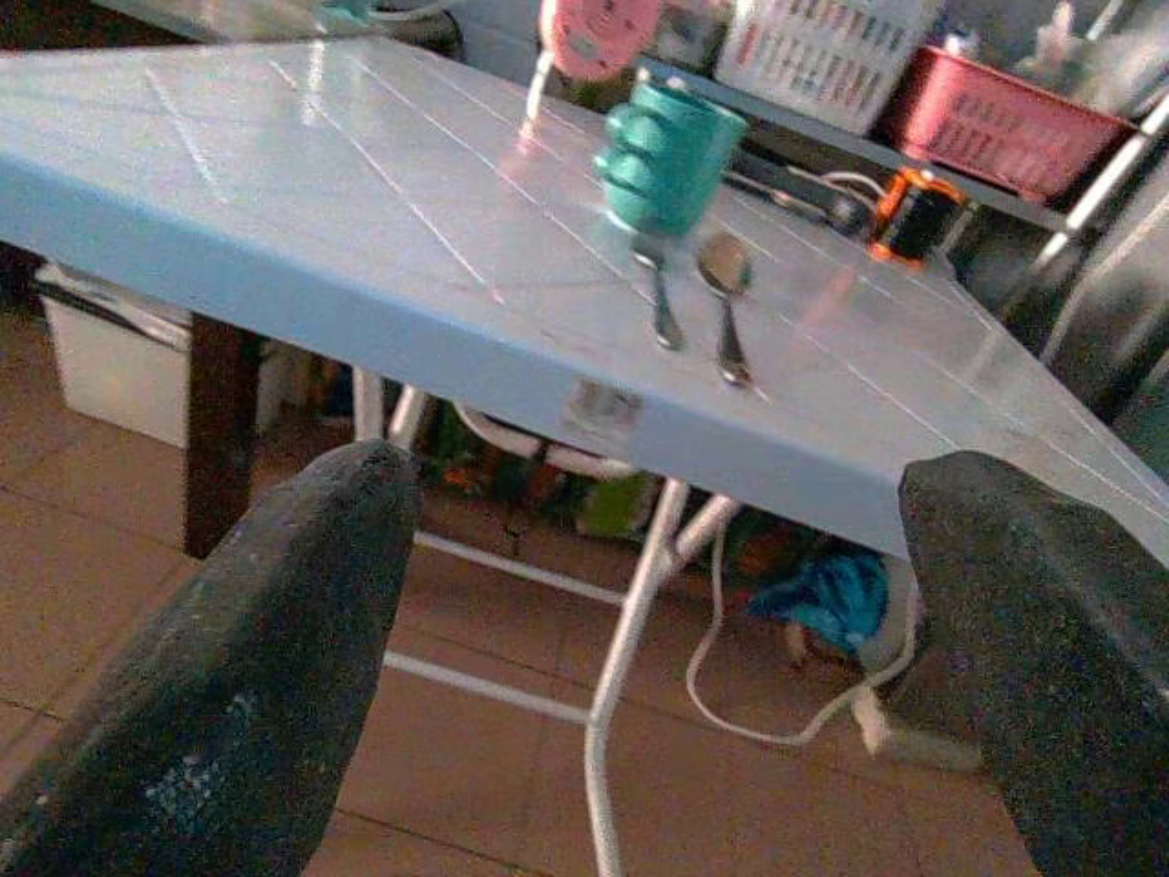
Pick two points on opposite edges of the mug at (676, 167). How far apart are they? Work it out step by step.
True span ≈ 8.3 cm
Edge pixels: (608, 133), (714, 186)
Span in pixels = √((714 − 608)² + (186 − 133)²) = 119 px
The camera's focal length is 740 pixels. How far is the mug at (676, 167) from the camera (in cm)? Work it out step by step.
Depth = focal length × true span / span in pixels = 740 × 8.3 / 119 = 51.6 cm
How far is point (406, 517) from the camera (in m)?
0.098
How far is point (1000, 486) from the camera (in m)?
0.084
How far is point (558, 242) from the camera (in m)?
0.461
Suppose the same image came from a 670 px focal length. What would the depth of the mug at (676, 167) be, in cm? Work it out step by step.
Depth = focal length × true span / span in pixels = 670 × 8.3 / 119 = 46.7 cm
